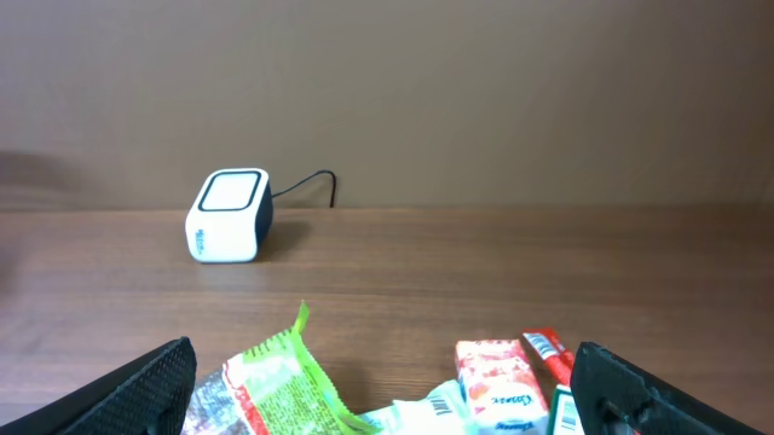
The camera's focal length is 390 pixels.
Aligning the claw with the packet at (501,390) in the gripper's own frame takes 78 millimeters to the right and 144 millimeters down.
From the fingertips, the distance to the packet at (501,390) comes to 202 millimeters.
